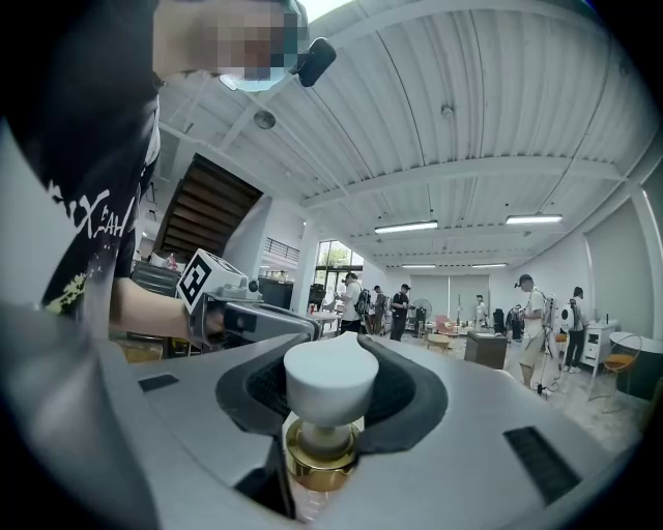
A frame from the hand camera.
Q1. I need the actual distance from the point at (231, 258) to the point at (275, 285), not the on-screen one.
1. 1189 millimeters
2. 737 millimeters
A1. 1

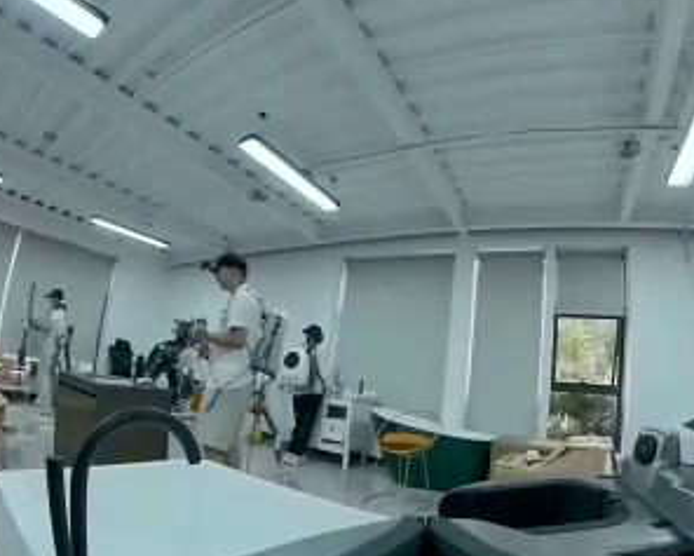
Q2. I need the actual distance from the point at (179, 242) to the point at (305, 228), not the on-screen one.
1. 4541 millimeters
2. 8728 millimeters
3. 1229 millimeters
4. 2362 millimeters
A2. 4

